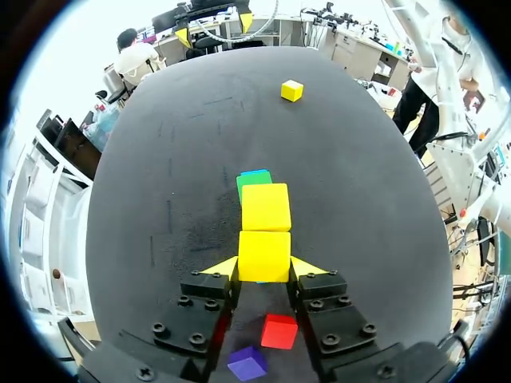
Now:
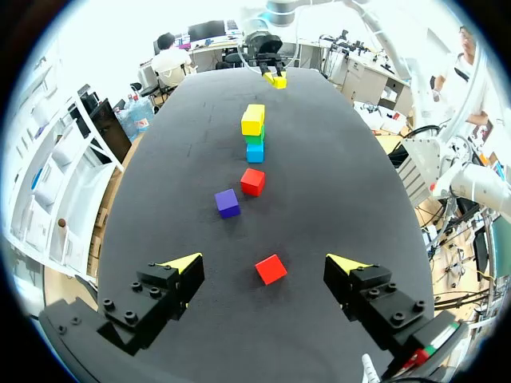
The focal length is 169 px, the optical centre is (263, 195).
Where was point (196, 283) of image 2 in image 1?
on the gripper
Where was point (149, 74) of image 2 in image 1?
[115, 77]
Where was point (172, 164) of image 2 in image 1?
[137, 278]
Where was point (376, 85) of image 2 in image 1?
[369, 60]
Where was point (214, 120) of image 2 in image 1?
[177, 169]
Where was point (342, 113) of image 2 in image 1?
[376, 124]
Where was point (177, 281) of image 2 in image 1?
on the gripper
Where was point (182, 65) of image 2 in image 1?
[147, 61]
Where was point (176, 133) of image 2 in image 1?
[126, 205]
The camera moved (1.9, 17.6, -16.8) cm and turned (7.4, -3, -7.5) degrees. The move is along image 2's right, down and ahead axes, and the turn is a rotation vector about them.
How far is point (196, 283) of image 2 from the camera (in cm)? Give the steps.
Same point in image 1: it moves with the camera, so can't triangulate
Depth by eye: about 8.9 cm
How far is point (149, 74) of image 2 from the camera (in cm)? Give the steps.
Same point in image 1: (115, 77)
Lens distortion: too large to triangulate
Depth by eye: about 172.9 cm
